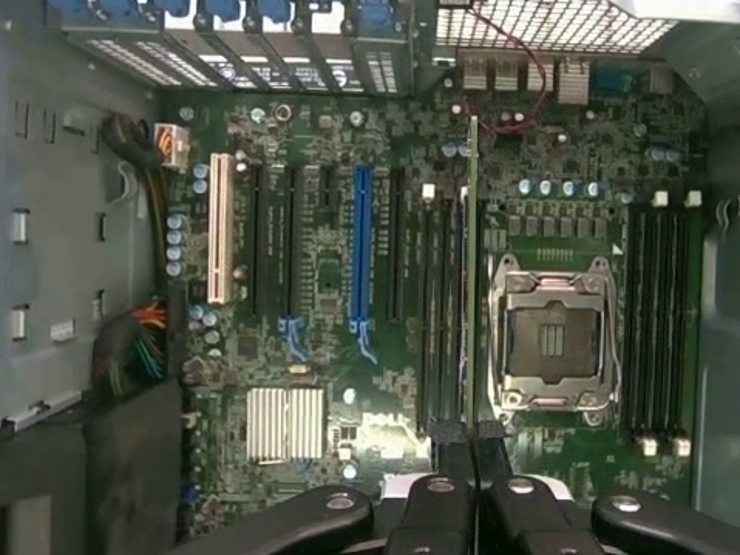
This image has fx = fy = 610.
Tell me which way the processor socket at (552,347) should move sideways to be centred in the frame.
left

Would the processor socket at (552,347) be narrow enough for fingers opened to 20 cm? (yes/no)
Yes

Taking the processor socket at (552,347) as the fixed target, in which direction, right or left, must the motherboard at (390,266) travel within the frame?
right

